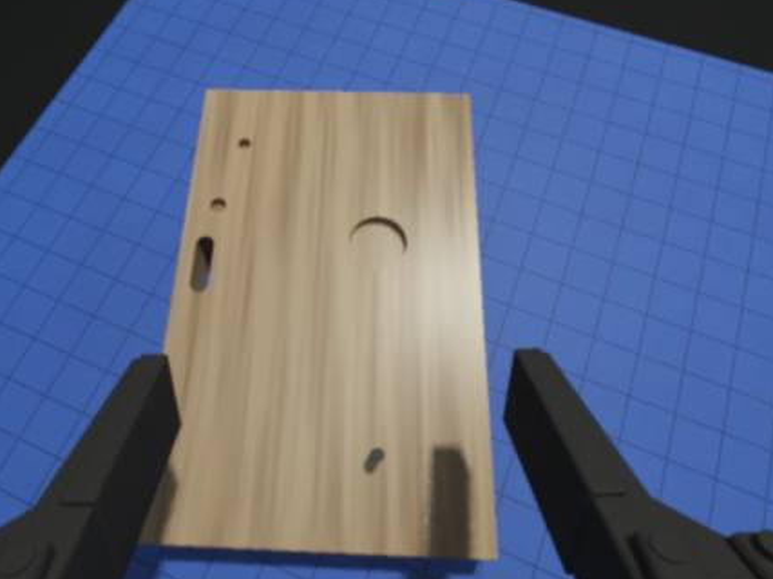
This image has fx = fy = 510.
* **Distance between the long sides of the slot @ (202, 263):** 0.7cm
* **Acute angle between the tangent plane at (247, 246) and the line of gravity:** 90°
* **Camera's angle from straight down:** 19°
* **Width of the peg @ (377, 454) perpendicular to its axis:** 0.4cm
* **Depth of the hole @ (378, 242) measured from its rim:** 0.4cm
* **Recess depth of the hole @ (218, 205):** 0.3cm
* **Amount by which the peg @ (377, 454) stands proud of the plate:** 0.9cm
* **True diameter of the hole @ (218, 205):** 0.6cm
